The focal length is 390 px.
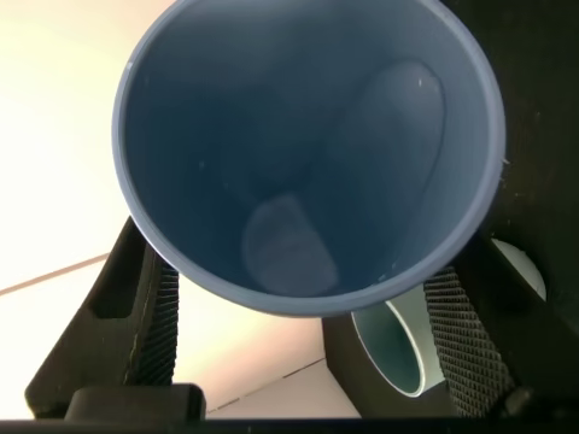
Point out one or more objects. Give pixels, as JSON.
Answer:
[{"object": "blue cup", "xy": [302, 157]}]

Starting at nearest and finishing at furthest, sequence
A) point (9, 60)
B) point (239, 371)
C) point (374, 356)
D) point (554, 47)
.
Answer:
point (554, 47), point (374, 356), point (9, 60), point (239, 371)

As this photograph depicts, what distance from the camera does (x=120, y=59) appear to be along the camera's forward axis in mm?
381

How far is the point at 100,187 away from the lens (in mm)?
445

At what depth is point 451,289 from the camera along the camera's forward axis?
94 millimetres

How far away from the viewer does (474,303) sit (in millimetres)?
84

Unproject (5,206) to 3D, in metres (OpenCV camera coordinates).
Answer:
(-0.319, -0.011, 0.411)

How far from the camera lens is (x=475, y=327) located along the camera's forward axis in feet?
0.27

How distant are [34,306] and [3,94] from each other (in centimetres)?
27.9

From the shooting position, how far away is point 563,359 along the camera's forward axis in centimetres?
7.3

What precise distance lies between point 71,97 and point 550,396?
43.9cm

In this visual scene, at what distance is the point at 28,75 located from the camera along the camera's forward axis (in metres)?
0.36

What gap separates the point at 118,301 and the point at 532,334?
8.3 cm

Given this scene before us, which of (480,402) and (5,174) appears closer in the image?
(480,402)

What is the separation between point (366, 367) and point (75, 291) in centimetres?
42.2

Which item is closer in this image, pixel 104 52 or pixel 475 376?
pixel 475 376

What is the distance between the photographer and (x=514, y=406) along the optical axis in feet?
0.24

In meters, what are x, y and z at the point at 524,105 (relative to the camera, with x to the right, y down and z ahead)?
(0.125, -0.060, 0.217)
